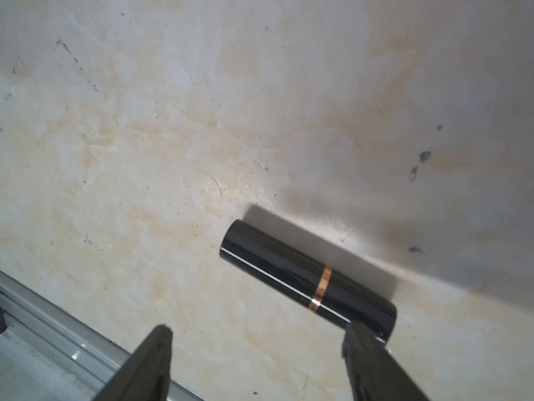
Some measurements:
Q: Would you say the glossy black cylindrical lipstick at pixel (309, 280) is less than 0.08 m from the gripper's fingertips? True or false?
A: true
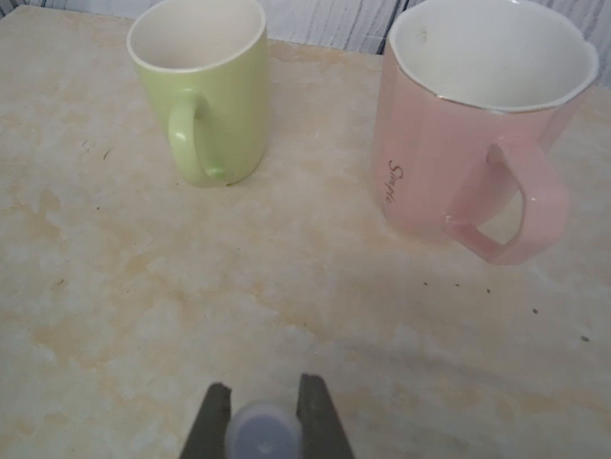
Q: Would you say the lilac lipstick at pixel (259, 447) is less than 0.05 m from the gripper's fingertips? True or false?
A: true
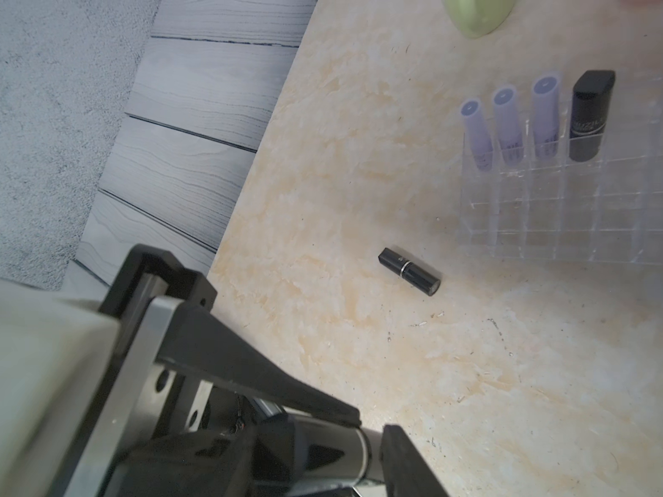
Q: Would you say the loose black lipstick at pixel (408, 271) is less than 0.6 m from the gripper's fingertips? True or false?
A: true
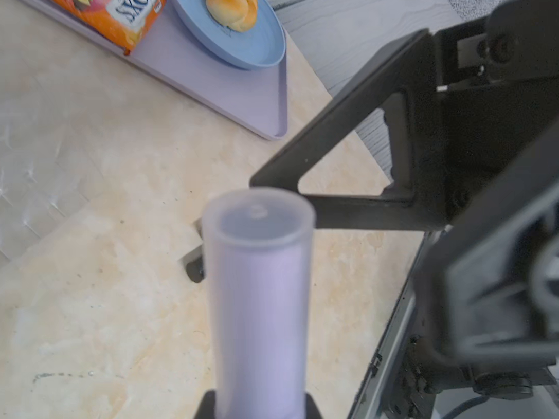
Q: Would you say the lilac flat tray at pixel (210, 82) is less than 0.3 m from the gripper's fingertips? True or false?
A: false
